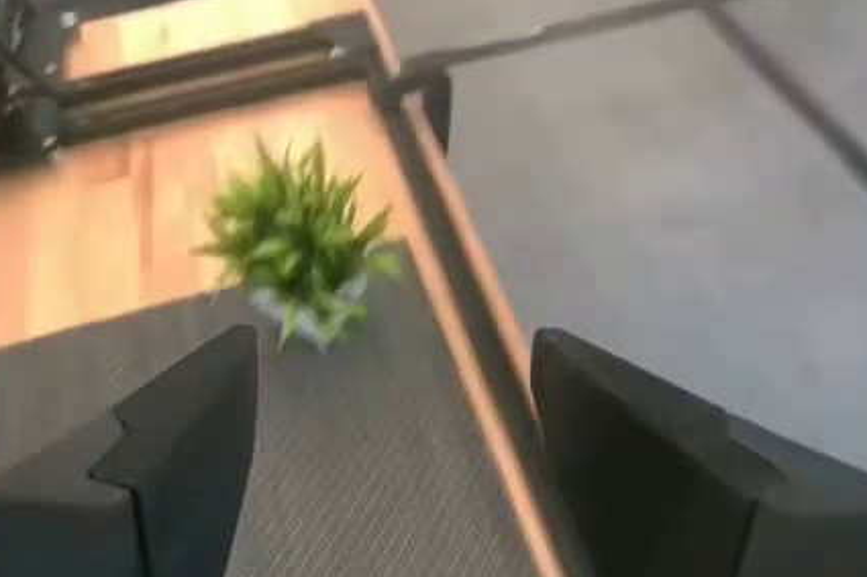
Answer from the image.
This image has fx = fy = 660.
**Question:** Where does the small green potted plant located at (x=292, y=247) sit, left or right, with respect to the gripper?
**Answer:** left

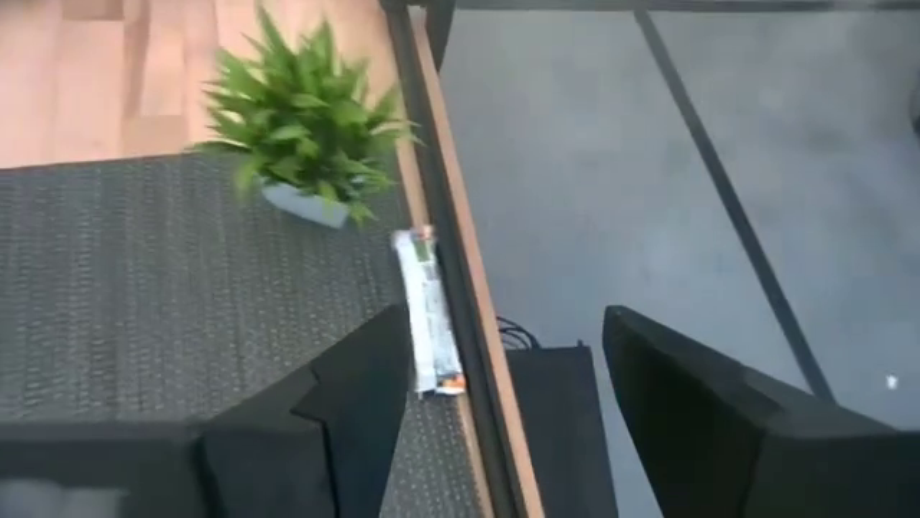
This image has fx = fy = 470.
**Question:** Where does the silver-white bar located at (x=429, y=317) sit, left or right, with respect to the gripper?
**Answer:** left

